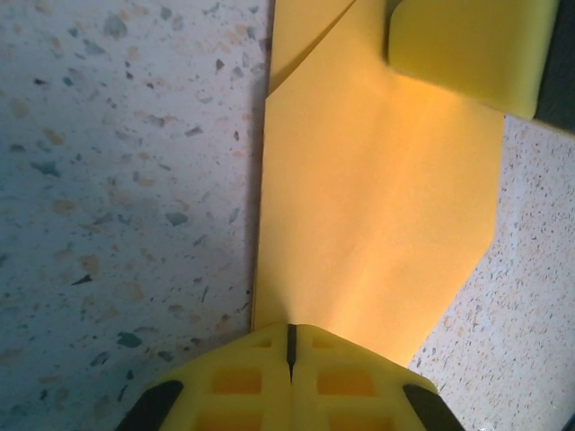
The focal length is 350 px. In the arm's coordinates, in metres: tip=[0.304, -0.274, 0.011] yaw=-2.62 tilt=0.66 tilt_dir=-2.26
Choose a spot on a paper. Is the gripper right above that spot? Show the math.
Paper: at (380, 181)
Going straight down, the gripper lands at: (286, 338)
Gap right in the image ≈ 0.031 m
Gap up in the image ≈ 0.041 m
Image right, in the arm's axes = (cos(yaw), sin(yaw)) = (cos(-2.62), sin(-2.62)) = (-0.867, -0.498)
Image up, in the arm's axes = (-sin(yaw), cos(yaw)) = (0.498, -0.867)
Move = gap right · image right + gap up · image up = 0.031 · (-0.867, -0.498) + 0.041 · (0.498, -0.867) = (-0.006, -0.051) m
New position = tip + move = (0.304, -0.274) + (-0.006, -0.051) = (0.298, -0.325) m
Distance to move = √((-0.006)² + (-0.051)²) = 0.051 m
Lined up (within 0.02 m)? 0.051 ≥ 0.02, so no
